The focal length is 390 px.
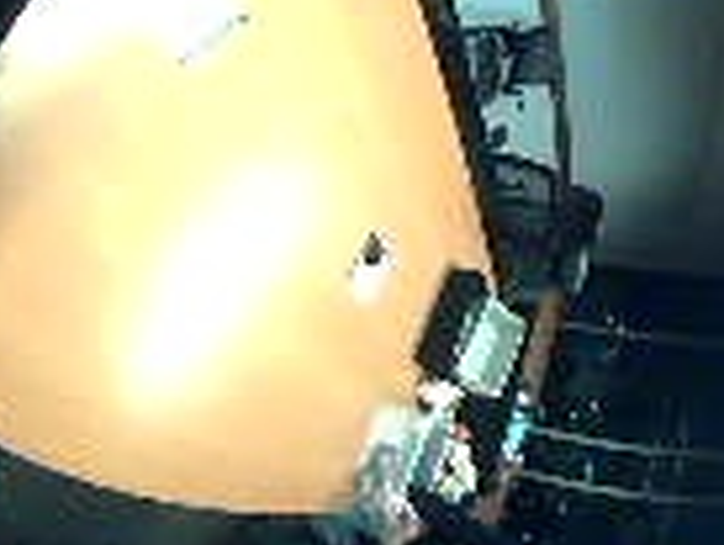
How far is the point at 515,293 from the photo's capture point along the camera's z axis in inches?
122.26

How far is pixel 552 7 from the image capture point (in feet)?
6.887

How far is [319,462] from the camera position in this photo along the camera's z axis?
113.9 cm

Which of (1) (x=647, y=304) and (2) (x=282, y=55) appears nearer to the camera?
(2) (x=282, y=55)

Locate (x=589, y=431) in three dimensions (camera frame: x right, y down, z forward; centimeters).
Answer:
(269.1, 215.5, 456.2)

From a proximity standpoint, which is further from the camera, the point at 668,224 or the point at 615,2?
the point at 668,224

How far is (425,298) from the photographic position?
150.2 cm

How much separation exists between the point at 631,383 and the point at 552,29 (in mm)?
4423

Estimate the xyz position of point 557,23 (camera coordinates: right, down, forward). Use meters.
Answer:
(1.381, -1.655, 2.189)

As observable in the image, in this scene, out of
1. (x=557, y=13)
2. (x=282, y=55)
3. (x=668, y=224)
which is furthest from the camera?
(x=668, y=224)

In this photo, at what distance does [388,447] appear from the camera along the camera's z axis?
132.1 cm

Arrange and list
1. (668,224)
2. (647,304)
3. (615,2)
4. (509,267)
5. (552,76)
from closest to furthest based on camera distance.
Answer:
(615,2)
(552,76)
(509,267)
(668,224)
(647,304)

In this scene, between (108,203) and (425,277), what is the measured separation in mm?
1118

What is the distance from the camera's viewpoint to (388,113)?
1.042 metres

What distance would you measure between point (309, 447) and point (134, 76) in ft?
3.153

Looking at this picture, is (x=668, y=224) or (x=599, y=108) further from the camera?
(x=668, y=224)

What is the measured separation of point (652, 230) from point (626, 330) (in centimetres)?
129.6

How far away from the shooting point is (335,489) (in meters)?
1.252

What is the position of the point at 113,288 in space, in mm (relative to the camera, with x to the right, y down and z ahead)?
(-369, 45, 563)

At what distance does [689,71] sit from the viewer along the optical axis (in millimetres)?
2004

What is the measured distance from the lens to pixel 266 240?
0.796 metres

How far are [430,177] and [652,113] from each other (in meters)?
2.470

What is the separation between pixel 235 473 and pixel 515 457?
1365 mm
